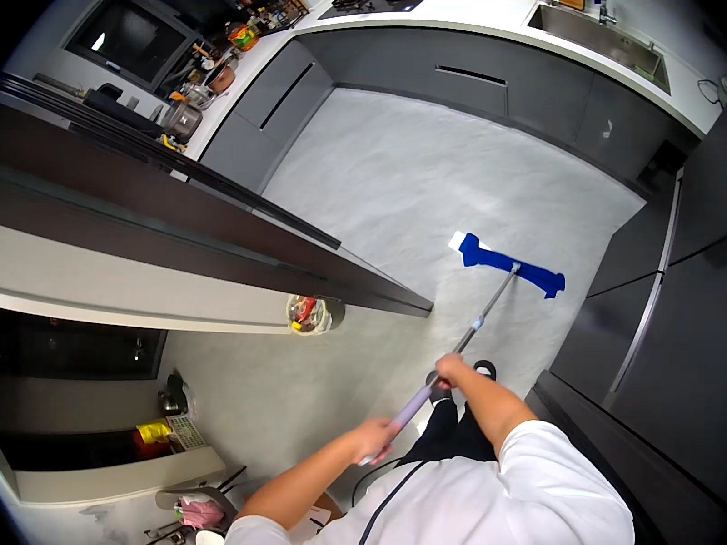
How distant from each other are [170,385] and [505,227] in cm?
305.0

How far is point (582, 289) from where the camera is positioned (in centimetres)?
104.9

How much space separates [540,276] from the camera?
1.191 m

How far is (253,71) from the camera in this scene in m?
1.440

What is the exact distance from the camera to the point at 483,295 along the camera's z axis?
51.57 inches

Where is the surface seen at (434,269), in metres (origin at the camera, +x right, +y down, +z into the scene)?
(0.380, -0.019, 1.467)

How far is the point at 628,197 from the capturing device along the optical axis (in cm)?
96.2

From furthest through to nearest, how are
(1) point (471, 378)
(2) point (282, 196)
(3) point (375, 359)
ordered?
(2) point (282, 196) > (3) point (375, 359) > (1) point (471, 378)

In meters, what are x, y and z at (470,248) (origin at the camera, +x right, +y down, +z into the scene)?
(0.549, -0.129, 1.368)

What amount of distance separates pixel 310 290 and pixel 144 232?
33.4 centimetres

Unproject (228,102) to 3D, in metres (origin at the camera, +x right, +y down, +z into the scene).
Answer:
(-0.908, -1.141, 1.451)

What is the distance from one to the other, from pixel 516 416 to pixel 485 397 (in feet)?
0.304

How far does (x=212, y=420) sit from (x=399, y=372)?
161.2 centimetres

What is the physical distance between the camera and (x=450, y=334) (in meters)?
1.356

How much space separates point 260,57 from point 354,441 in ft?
7.197

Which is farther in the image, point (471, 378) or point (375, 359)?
point (375, 359)

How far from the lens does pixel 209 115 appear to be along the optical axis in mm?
1504

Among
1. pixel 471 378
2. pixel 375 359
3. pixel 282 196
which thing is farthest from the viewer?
pixel 282 196

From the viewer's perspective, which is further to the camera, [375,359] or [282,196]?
[282,196]

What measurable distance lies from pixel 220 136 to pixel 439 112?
4.825ft

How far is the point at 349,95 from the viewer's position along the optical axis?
6.181 feet

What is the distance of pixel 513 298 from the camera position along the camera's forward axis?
1240mm
